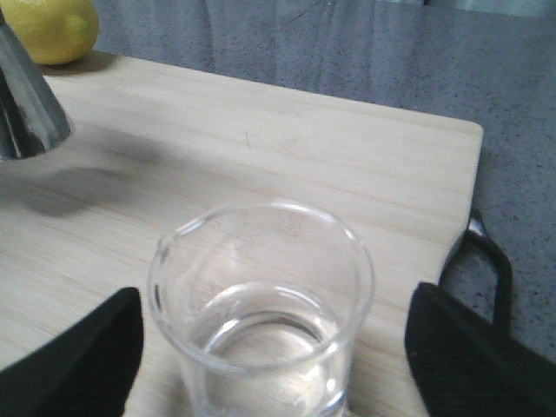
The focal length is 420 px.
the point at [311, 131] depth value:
0.26 m.
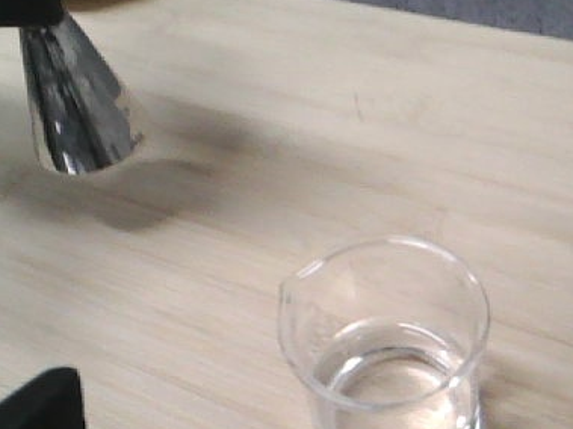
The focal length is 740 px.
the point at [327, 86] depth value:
0.33 m.
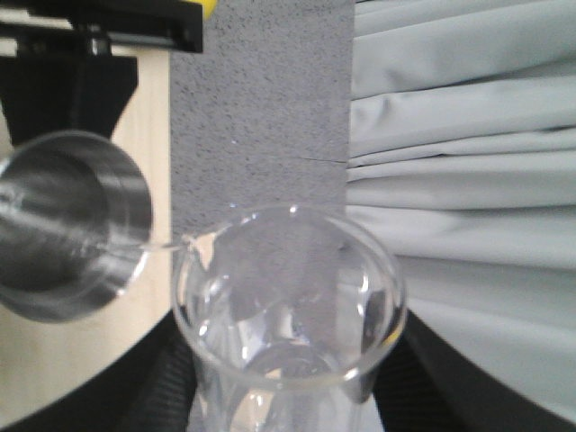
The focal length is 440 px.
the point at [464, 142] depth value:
0.50 m.
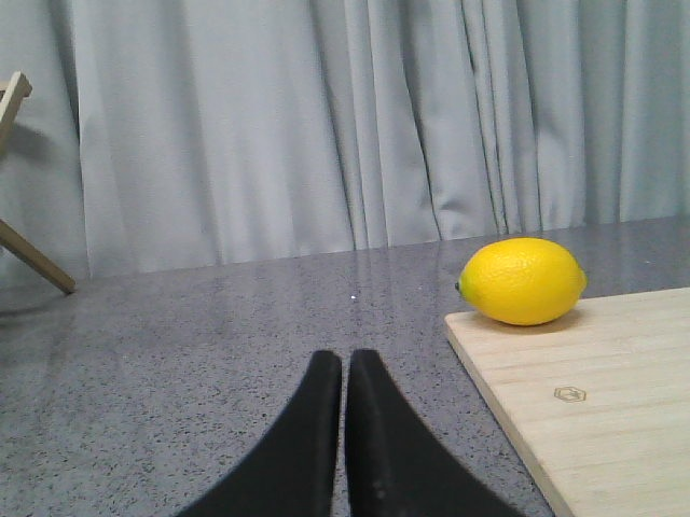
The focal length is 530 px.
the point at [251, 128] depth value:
0.71 m.
